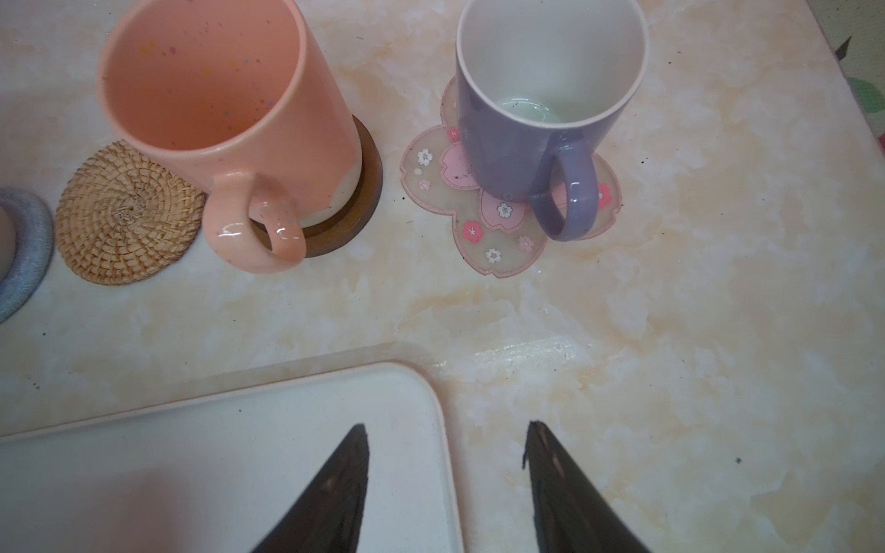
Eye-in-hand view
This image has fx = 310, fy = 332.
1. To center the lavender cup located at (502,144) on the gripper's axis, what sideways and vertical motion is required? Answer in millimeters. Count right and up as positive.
[27, 71]
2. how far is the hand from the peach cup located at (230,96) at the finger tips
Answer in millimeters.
213
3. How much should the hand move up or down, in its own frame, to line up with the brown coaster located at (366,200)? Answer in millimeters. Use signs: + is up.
31
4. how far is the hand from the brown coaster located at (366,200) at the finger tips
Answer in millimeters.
160
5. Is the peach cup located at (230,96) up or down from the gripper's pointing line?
up
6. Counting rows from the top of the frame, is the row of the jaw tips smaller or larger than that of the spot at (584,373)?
larger
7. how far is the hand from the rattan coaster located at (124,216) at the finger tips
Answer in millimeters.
281
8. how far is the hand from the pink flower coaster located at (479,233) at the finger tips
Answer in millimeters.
142
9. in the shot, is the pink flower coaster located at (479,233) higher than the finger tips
yes
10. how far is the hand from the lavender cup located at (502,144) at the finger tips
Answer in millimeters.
123
